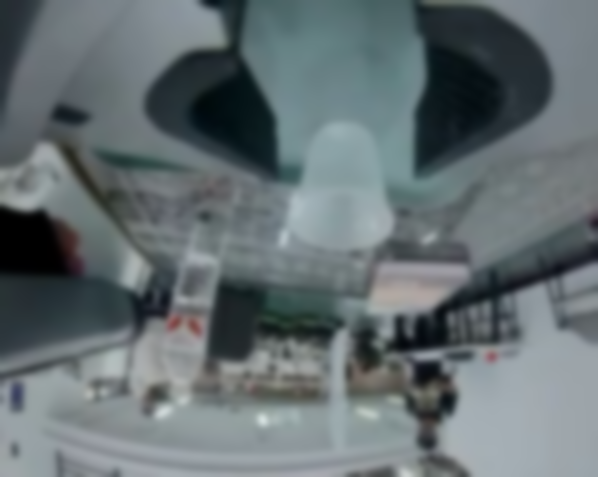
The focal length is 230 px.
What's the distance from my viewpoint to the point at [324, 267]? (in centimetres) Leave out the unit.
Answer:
40.3
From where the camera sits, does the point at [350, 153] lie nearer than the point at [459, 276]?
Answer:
Yes
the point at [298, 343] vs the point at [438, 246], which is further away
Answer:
point at [298, 343]
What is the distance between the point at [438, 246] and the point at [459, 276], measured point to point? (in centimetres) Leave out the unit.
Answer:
7.1
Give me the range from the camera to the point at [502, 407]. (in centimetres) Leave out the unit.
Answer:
135.2
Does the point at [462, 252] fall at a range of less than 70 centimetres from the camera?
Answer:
Yes
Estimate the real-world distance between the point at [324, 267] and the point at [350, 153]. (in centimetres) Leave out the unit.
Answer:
28.2
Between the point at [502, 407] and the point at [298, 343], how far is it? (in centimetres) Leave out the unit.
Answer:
306.9
